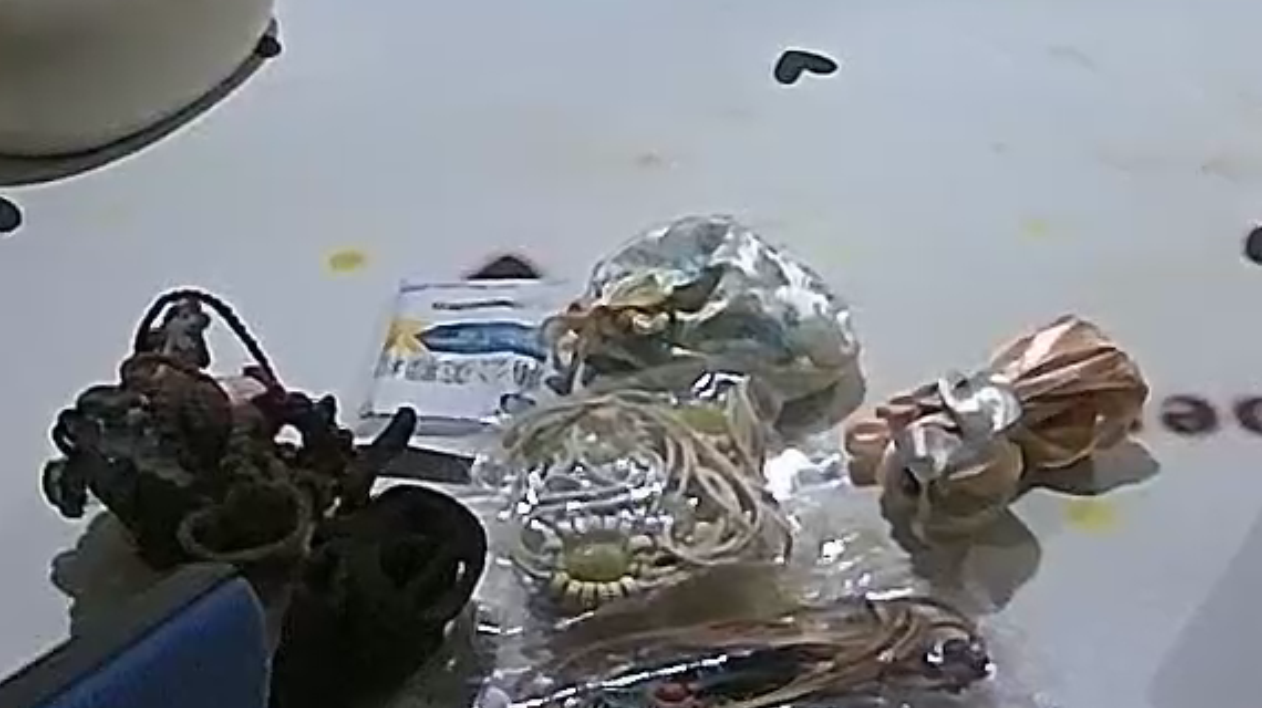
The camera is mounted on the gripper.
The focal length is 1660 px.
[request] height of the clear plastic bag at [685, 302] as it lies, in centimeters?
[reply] I'd say 4.4 cm.
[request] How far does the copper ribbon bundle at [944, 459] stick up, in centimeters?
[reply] I'd say 3.8 cm.
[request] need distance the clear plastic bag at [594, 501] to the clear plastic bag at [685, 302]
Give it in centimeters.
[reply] Straight line: 8.1 cm.
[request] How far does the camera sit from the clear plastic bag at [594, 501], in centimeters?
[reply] Maybe 45.2 cm.
